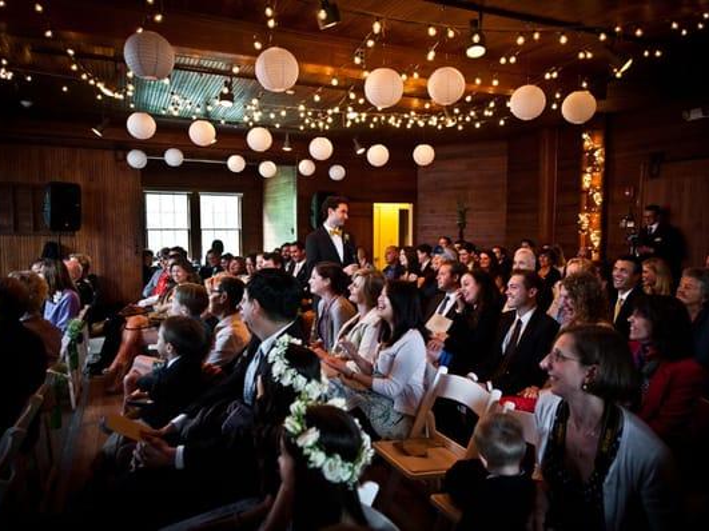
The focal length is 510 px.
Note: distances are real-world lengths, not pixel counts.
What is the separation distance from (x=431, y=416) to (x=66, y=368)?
3292 mm

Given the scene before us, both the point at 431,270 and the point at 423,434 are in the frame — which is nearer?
the point at 423,434

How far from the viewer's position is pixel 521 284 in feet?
10.9

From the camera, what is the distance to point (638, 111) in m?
8.15

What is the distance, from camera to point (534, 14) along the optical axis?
481 cm

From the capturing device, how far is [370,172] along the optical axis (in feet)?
38.9

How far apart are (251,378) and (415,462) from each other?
34.4 inches

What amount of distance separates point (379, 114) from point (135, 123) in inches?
159

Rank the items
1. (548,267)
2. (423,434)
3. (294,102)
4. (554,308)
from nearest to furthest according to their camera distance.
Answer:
(423,434)
(554,308)
(548,267)
(294,102)

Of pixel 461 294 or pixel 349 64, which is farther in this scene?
pixel 349 64

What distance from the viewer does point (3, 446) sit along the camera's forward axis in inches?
81.7

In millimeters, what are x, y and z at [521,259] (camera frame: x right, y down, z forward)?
(1874, -67, 5721)

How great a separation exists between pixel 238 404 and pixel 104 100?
289 inches

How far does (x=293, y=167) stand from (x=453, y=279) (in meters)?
7.63

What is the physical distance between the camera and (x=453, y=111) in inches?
330

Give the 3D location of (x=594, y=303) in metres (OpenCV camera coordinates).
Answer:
(1.42, 0.22, 3.00)

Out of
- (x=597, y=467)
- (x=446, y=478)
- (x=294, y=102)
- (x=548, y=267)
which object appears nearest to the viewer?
(x=597, y=467)

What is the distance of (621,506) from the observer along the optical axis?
156cm

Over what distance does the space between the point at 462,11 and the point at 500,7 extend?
336 mm

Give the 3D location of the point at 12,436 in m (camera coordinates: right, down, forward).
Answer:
(-1.34, 0.68, 2.05)

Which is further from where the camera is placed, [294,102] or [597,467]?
[294,102]

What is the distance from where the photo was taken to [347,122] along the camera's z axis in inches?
364

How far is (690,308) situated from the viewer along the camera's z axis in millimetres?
3353
